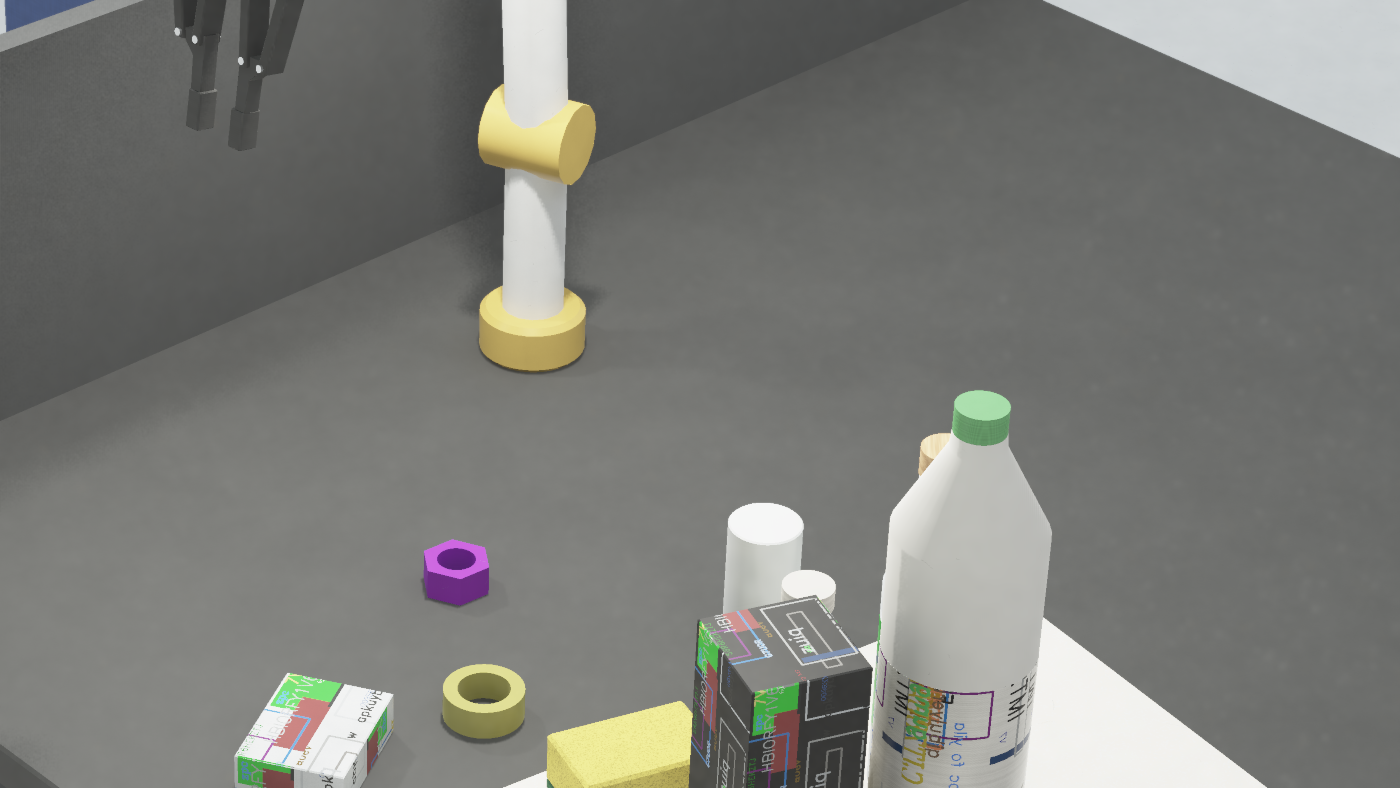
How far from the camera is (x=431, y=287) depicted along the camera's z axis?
2758mm

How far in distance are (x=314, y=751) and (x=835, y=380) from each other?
0.574 meters

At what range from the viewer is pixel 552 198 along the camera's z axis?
2611 mm

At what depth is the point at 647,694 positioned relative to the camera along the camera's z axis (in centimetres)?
235.5

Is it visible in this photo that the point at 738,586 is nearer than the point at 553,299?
Yes

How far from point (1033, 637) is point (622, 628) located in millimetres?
378

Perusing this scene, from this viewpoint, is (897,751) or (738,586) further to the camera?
(738,586)

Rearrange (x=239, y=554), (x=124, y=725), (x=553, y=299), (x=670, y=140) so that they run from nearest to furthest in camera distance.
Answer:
(x=124, y=725), (x=239, y=554), (x=553, y=299), (x=670, y=140)

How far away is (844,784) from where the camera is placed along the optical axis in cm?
208.6

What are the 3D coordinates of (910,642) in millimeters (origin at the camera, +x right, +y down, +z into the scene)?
(114, 134, 2104)

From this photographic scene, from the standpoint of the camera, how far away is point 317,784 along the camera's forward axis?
2.234 metres

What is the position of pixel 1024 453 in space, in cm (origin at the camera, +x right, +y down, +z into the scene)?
(21.7, 4.0, 260.5)

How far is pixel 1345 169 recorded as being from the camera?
2.969 meters

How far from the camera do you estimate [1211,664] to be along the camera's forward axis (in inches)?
94.77

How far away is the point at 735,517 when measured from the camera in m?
2.391

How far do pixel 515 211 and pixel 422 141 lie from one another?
0.602 feet

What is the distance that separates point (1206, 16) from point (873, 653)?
9.832 ft
